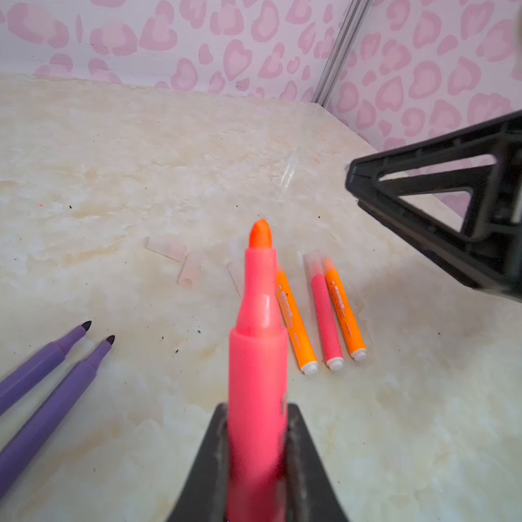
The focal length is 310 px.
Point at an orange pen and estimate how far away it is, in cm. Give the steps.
Location: (336, 286)
Edges: (325, 255), (360, 360)
Apparent size = √((360 - 325)² + (360 - 255)²) = 111 px
Actual size ≈ 12.2 cm
Depth = focal length × actual size / apparent size = 310 × 12.2 / 111 = 34.1 cm
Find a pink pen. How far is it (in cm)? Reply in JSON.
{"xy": [311, 259], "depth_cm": 37.1}
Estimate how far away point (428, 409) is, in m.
0.283
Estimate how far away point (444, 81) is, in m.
0.657
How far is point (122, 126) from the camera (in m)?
0.439
